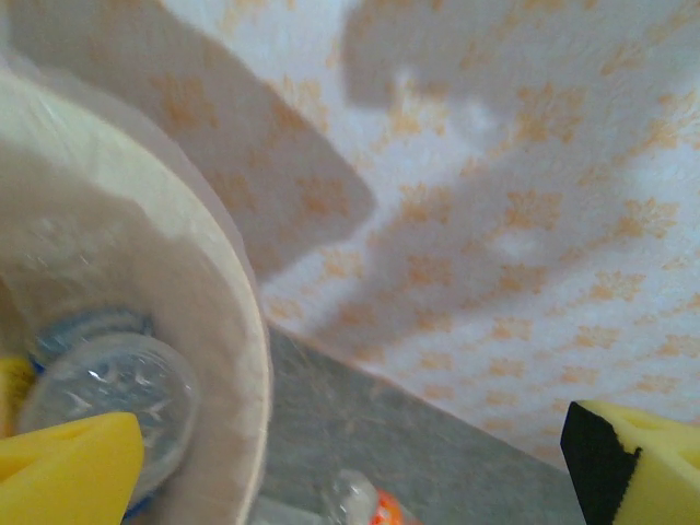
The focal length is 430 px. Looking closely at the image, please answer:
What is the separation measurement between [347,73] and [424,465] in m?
0.55

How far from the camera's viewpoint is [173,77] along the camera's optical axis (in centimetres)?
33.7

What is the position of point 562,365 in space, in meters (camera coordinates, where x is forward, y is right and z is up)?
(0.559, 0.285, -0.134)

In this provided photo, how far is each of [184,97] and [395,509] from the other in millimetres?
486

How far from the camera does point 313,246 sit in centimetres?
46.0

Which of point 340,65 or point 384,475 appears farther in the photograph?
point 384,475

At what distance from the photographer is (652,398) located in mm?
585

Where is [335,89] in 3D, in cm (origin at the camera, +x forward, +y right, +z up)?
(32.4, -0.7, 13.2)

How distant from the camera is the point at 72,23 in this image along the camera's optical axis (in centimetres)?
31.7

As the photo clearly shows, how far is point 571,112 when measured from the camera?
308 millimetres

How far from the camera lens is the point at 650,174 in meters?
0.34

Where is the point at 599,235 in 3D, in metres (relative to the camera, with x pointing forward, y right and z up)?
(0.389, 0.233, 0.025)

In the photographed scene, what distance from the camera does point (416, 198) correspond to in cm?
39.1

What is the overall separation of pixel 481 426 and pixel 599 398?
200 mm

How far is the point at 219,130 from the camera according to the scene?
1.208 feet

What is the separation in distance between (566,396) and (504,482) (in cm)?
21.2

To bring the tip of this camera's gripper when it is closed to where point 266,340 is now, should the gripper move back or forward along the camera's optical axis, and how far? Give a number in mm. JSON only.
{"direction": "forward", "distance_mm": 118}

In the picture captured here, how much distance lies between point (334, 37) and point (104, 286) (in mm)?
231

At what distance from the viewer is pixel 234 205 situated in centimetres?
43.2

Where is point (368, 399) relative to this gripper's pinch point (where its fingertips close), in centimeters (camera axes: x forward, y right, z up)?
(52.6, 3.2, -16.2)

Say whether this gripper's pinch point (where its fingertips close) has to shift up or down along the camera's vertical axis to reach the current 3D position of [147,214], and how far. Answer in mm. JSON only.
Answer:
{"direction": "up", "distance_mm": 61}

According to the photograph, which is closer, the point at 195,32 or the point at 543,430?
the point at 195,32

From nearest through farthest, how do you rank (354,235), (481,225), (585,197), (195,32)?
(195,32) < (585,197) < (481,225) < (354,235)

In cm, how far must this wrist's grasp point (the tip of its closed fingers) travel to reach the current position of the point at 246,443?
11.4

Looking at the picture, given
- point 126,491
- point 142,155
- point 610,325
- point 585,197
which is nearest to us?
point 126,491

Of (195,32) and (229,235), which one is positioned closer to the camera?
(229,235)

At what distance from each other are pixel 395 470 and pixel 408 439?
0.181ft
